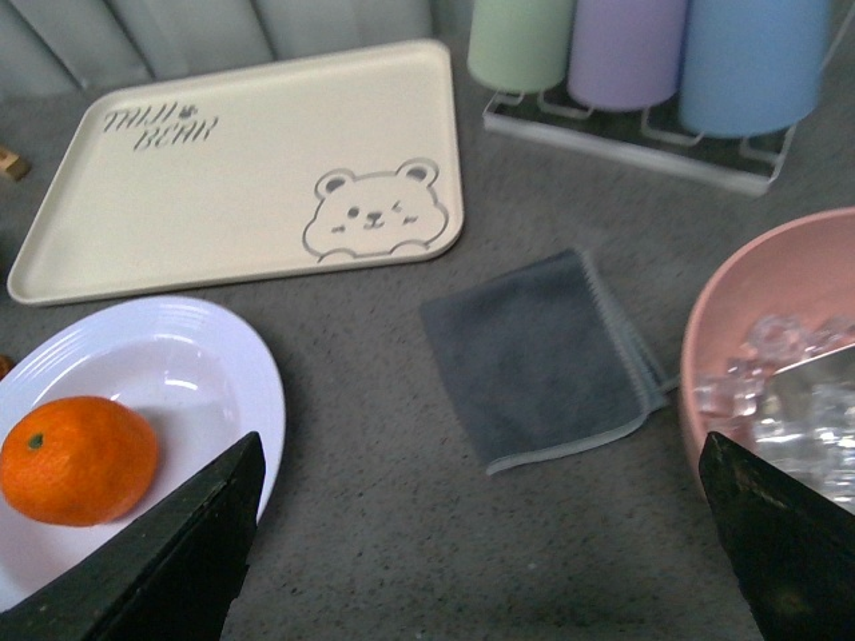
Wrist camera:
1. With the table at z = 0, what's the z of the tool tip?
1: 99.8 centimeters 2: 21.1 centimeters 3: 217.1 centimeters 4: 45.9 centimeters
2
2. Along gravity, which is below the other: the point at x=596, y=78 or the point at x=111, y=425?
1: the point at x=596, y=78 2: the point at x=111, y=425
2
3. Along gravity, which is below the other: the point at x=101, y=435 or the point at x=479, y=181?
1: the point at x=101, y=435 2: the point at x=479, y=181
2
